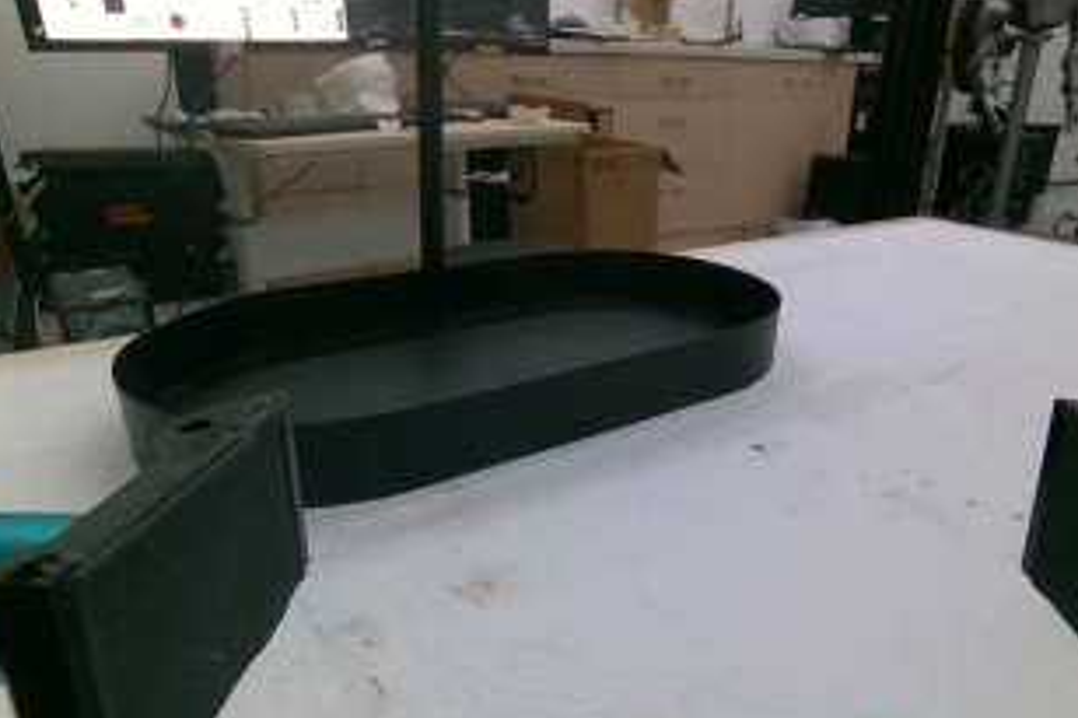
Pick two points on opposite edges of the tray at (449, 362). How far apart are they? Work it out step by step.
Actual span: about 25.6 cm
Opposite edges: (127, 424), (774, 327)
Span in the image = sqrt((774 - 127)^2 + (424 - 327)^2) = 654 px
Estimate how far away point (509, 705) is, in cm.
17.2
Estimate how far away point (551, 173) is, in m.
2.317
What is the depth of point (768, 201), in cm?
329.5
